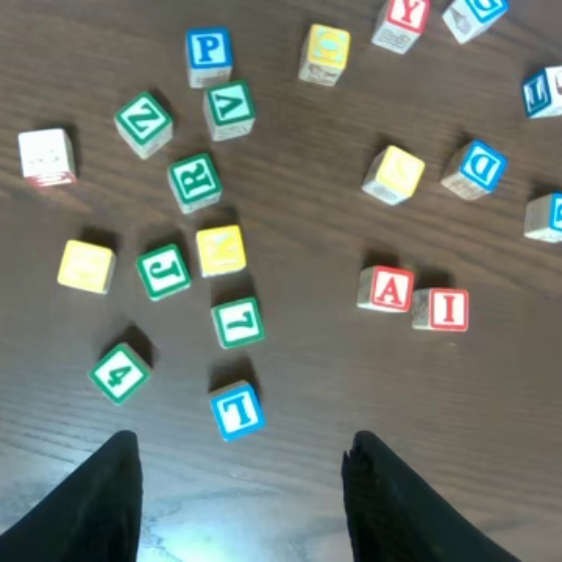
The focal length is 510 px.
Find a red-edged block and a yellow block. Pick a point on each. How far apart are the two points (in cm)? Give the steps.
Red-edged block: at (386, 281), depth ≈ 36.4 cm
Yellow block: at (220, 241), depth ≈ 35.2 cm
Gap across the image ≈ 12.1 cm
Depth gap = 36.4 - 35.2 = 1.2 cm
Distance = √(gap across the image² + depth gap²) = √(12.1² + 1.2²) = 12.2 cm
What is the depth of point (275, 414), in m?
0.377
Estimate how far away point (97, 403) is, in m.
0.362
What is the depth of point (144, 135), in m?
0.351
